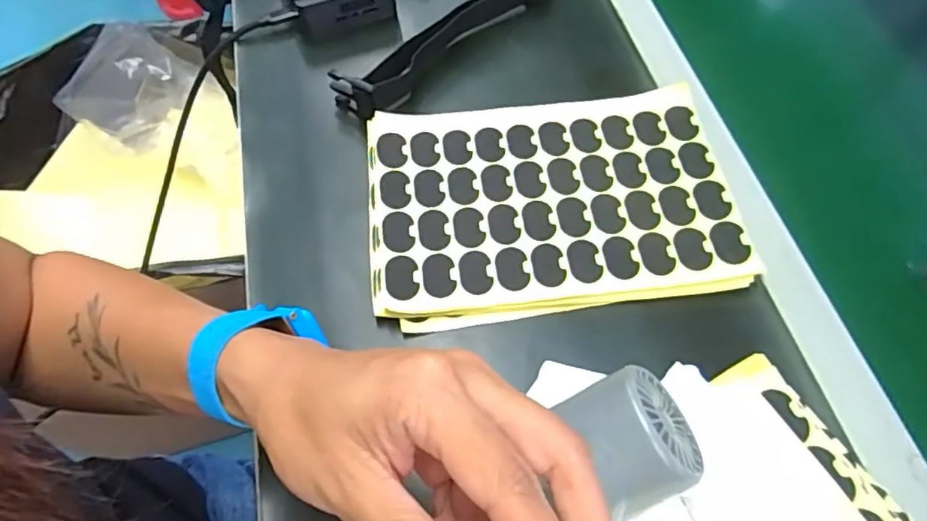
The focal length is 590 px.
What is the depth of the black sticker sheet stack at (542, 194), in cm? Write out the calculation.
Edges: (370, 246), (739, 211)
True span: about 23.7 cm
Span in the image = sqrt((739 - 370)^2 + (246 - 211)^2) = 371 px
Depth = focal length * true span / span in the image = 590 * 23.7 / 371 = 37.7 cm
